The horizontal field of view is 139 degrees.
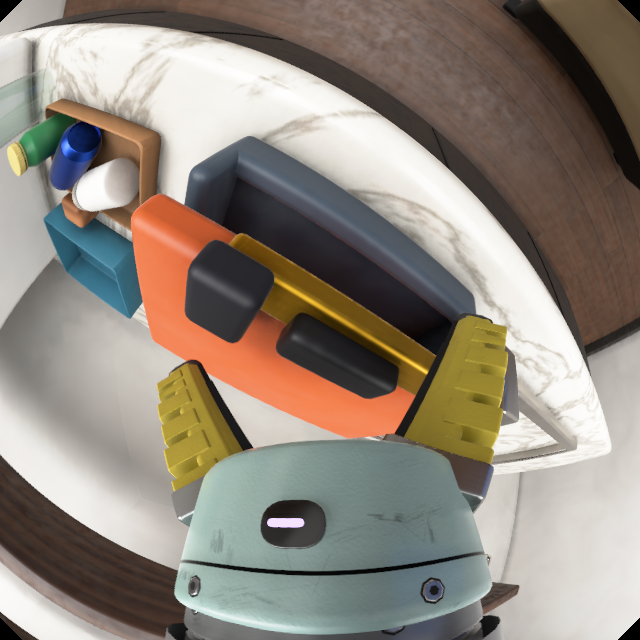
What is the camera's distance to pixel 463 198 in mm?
176

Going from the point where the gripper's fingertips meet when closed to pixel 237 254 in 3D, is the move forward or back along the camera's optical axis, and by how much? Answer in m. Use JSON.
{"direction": "back", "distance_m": 0.028}

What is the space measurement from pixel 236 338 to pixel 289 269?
37 mm

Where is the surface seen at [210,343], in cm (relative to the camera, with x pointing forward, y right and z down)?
(18.3, -8.1, 1.7)

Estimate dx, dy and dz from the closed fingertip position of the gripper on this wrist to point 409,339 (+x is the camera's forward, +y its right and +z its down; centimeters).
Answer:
(0.8, 4.1, -1.1)

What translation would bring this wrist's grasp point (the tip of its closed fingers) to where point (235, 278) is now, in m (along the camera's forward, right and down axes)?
(-0.032, -0.032, -0.035)

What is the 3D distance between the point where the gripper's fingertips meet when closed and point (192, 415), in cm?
6.2

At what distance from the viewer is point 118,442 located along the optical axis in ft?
1.67

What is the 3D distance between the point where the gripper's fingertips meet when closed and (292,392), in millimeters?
106

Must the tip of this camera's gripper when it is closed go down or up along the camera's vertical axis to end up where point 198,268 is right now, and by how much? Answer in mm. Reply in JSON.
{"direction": "up", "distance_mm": 38}

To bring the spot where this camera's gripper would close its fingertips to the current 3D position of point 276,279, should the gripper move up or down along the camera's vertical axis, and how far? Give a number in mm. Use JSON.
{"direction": "up", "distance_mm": 37}

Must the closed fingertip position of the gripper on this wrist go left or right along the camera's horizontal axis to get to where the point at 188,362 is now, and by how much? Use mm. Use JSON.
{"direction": "left", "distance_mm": 64}

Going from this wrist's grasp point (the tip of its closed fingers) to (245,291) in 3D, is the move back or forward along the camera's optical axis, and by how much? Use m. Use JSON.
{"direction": "back", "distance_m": 0.032}

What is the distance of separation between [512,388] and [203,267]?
0.611 feet

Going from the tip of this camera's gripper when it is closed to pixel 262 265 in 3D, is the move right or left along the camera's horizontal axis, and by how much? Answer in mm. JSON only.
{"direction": "left", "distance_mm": 24}

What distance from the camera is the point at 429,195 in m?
0.18

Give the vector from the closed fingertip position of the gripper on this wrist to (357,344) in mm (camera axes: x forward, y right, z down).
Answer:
(1, 13, -10)

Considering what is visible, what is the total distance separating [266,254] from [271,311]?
0.03m

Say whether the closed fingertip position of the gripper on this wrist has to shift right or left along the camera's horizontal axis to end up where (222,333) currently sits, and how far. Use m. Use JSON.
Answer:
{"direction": "left", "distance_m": 0.045}

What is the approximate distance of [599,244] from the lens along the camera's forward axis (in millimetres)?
743
